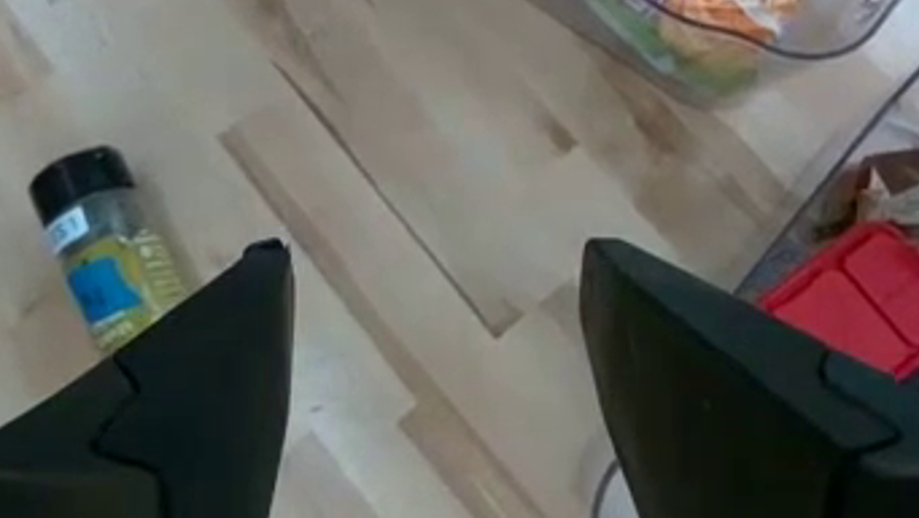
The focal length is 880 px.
**In a list sorted by increasing x-coordinate, would an object exactly at the image centre come before or after the black lid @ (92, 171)?**
After

**Turned upside down by a half turn, would the image show the black lid in its left half?**
No

**If objects were handed over in order from the top of the image to the bottom, which of the black lid or the seasoning bottle @ (122, 276) would be handed over first?**
The black lid

